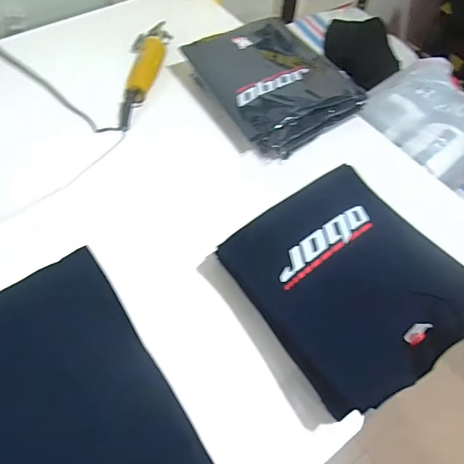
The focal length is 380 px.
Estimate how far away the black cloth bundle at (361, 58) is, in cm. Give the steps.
Opposite edges: (324, 54), (394, 54)
Physical span ≈ 20.3 cm
Span in pixels = 394 - 324 = 70 px
Distance from the camera = focal length · physical span / span in pixels = 380 · 20.3 / 70 = 110.2 cm
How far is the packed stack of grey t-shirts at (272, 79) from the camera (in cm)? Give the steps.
Opposite edges: (181, 48), (365, 99)
Physical span ≈ 45.2 cm
Span in pixels = √((365 - 181)² + (99 - 48)²) = 191 px
Distance from the camera = focal length · physical span / span in pixels = 380 · 45.2 / 191 = 89.9 cm
